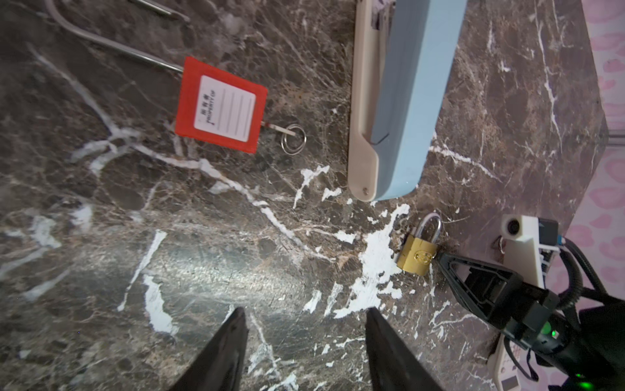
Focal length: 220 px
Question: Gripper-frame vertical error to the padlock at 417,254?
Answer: Move 82 mm down.

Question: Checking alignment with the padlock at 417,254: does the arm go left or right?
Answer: My answer: right.

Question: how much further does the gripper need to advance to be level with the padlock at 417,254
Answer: Around 134 mm to go.

